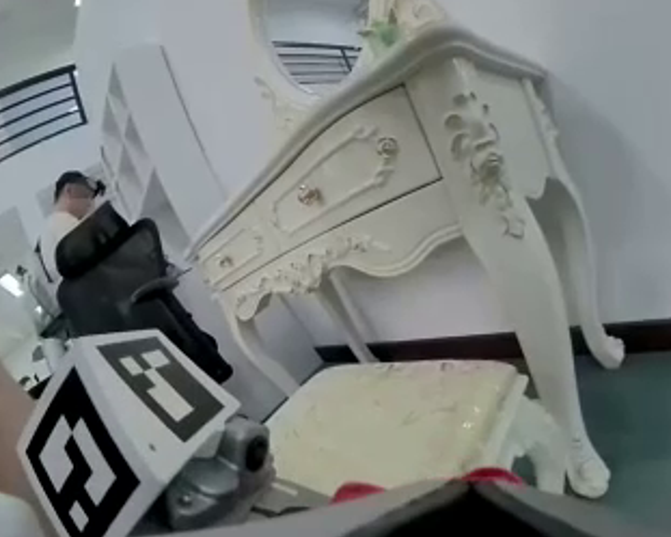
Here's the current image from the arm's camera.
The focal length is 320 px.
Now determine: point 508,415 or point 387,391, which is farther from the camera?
point 387,391
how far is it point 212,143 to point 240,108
34.9cm
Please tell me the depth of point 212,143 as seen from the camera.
167.2cm
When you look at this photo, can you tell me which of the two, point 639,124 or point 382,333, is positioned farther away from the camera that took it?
point 382,333
